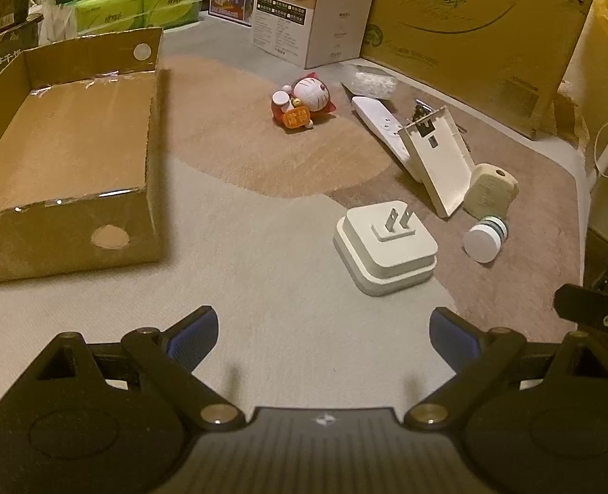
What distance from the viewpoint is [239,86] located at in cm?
41.1

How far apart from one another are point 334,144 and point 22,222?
288mm

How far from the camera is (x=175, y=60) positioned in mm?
454

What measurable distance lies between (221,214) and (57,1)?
1.749ft

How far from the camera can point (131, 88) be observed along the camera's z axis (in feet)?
1.248

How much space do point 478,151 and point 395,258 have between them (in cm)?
25.6

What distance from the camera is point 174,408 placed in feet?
0.215

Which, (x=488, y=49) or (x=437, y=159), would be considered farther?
(x=488, y=49)

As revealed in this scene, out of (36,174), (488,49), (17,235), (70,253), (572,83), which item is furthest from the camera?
(572,83)

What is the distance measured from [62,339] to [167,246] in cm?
16.6

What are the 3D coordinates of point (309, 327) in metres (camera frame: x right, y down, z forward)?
(0.003, 0.050, 0.220)

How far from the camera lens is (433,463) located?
0.157 ft

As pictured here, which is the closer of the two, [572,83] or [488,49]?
[488,49]

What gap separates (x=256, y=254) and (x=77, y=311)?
131 mm

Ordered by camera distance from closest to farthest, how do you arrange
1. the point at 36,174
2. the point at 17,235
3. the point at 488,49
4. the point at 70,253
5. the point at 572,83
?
the point at 17,235, the point at 70,253, the point at 36,174, the point at 488,49, the point at 572,83

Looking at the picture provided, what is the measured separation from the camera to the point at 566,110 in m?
0.570

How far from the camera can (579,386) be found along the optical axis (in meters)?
0.055

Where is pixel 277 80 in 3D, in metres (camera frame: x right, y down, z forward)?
(-0.037, -0.217, 0.436)

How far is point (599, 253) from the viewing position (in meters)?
0.956

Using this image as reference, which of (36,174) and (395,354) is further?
(36,174)

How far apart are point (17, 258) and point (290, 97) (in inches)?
11.61

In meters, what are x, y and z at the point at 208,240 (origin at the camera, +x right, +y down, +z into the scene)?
(-0.068, -0.004, 0.252)

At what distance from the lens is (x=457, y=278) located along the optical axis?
0.260m
